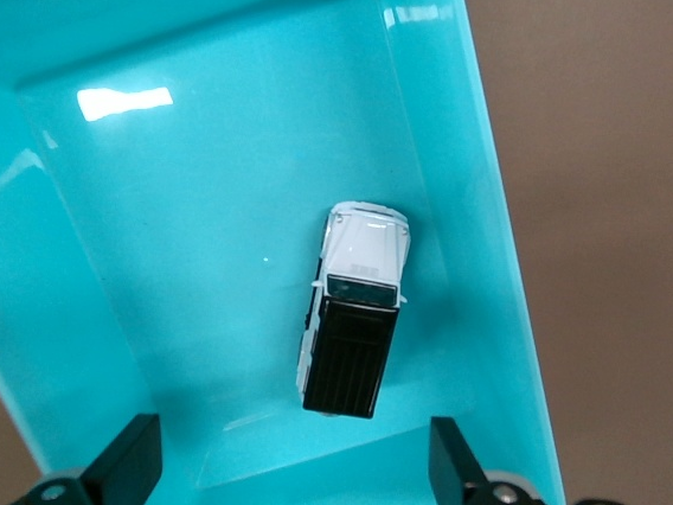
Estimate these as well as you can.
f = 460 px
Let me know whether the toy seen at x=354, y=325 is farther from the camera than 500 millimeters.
No.
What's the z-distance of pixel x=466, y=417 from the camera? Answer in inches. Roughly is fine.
13 inches.
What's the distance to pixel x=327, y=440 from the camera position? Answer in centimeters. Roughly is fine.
33 centimeters.
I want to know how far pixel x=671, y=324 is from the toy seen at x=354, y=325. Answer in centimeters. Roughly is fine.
24 centimeters.
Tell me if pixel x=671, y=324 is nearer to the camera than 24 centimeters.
No.
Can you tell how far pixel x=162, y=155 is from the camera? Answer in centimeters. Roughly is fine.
28 centimeters.
